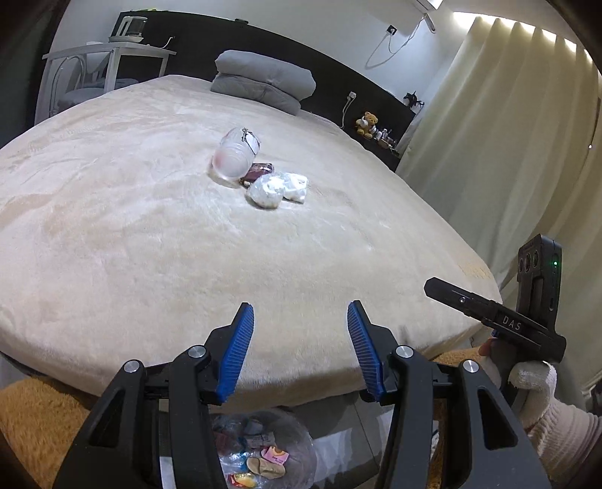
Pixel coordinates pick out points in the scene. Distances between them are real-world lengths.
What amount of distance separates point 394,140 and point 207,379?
268.4 cm

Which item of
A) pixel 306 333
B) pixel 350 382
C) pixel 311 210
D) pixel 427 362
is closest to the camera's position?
pixel 427 362

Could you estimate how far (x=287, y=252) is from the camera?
27.0 cm

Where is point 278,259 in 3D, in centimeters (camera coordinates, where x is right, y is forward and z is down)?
(-2.6, 25.7, 0.9)

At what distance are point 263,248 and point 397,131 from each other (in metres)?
2.524

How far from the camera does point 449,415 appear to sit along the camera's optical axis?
0.181 feet

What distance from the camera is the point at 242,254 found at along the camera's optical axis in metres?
0.238

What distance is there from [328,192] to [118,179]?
14.89 inches

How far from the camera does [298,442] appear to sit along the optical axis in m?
0.397

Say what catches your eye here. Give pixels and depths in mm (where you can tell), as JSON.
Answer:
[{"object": "dark wrapper", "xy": [258, 171]}, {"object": "wide bed", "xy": [151, 245], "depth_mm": 187}, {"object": "clear plastic cup", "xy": [236, 157]}]

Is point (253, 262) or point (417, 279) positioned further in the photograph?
point (417, 279)

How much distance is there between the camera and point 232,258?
0.228 metres

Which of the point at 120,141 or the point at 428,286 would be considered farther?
the point at 120,141

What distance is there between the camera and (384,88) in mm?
1821

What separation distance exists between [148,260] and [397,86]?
8.600 ft

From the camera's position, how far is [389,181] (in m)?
0.872

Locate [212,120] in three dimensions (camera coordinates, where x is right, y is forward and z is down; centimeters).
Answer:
(-24.9, 53.5, -36.1)

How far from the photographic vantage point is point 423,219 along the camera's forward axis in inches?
26.34
